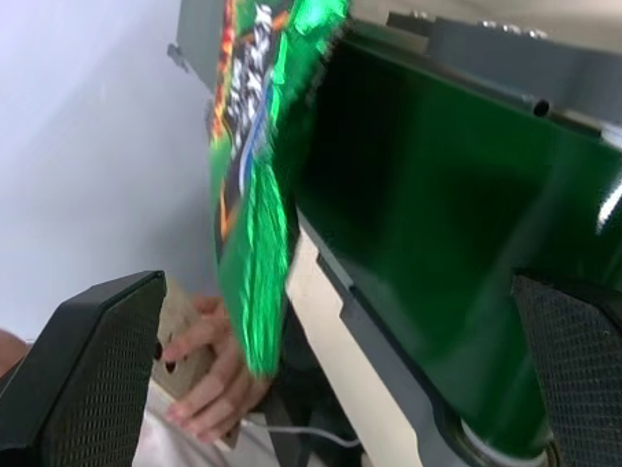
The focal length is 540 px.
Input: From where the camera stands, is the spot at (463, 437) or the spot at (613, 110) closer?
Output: Looks like the spot at (613, 110).
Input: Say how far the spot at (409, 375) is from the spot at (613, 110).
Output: Straight line: 8.5 cm.
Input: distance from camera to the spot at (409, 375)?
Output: 15.0 cm, roughly.
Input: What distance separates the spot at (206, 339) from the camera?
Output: It's 43.8 cm away.
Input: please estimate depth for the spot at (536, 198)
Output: About 11.1 cm.
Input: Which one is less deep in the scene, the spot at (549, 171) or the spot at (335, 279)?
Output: The spot at (549, 171), I think.
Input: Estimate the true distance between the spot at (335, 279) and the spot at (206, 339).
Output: It's about 26.3 cm.
